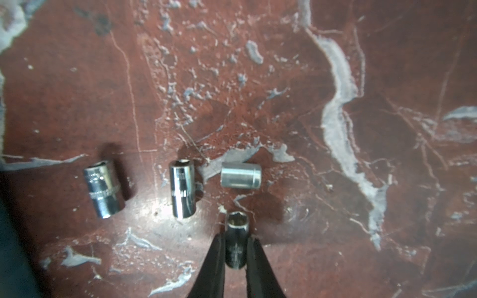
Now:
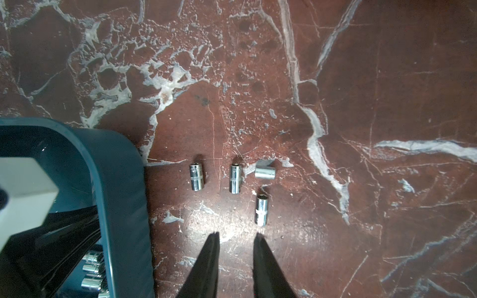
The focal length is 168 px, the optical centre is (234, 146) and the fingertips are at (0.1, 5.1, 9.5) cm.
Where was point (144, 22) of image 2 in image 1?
out of view
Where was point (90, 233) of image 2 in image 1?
out of view
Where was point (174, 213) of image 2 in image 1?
[80, 250]
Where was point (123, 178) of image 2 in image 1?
out of view
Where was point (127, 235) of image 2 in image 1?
out of view
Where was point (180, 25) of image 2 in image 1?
out of view
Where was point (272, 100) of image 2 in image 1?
[253, 21]
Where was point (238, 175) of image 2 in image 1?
[189, 182]
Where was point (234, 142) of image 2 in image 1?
[178, 117]
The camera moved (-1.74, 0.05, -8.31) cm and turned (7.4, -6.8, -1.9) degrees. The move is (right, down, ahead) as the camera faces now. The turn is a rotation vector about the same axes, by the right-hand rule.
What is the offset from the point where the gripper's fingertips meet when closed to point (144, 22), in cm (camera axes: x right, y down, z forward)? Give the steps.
Same point in image 1: out of view, so can't triangulate
Depth ≈ 16.8 cm
Right of the camera ≈ -9.0 cm
Down from the camera ≈ -11.6 cm
From the fingertips = (right, down, depth) − fingertips = (-9.0, -11.6, 16.8) − (0.1, 5.1, 9.5) = (-9.1, -16.7, 7.3) cm
Between the fingers? no
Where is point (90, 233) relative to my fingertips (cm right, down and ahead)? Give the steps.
Same point in image 1: out of view, so can't triangulate
Depth ≈ 15.8 cm
Right of the camera ≈ -13.6 cm
Down from the camera ≈ 7.7 cm
From the fingertips = (right, down, depth) − fingertips = (-13.6, 7.7, 15.8) − (0.1, 5.1, 9.5) = (-13.7, 2.6, 6.3) cm
Between the fingers? no
